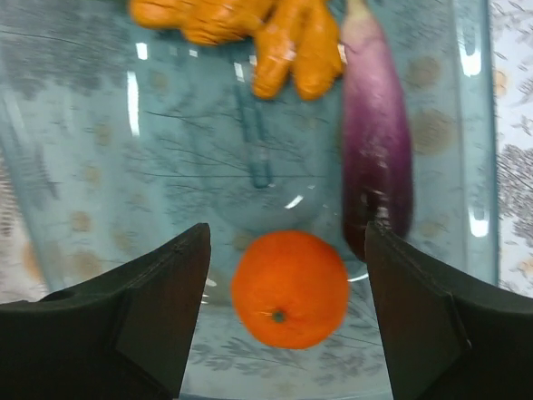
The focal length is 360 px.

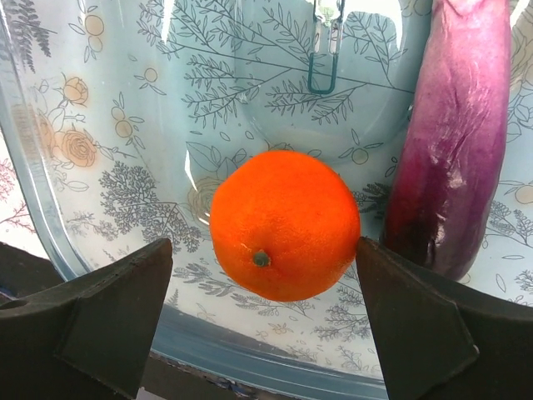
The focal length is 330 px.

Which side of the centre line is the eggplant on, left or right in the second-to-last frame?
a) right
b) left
a)
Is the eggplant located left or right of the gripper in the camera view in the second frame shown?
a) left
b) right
b)
